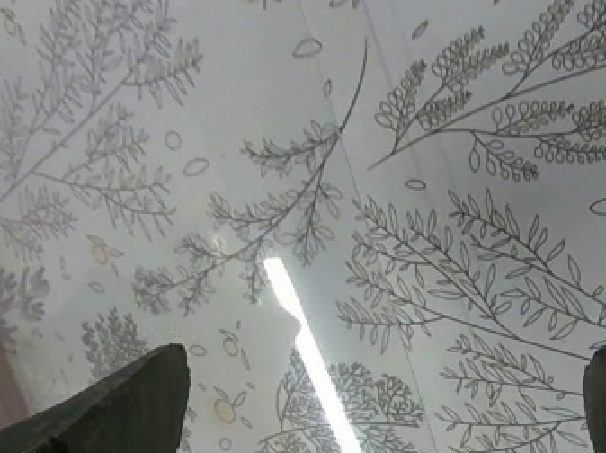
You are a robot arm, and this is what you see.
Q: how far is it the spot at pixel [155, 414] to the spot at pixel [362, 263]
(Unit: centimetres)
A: 7.5 cm
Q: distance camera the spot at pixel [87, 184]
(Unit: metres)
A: 0.256 m
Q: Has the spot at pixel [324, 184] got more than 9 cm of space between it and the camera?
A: Yes
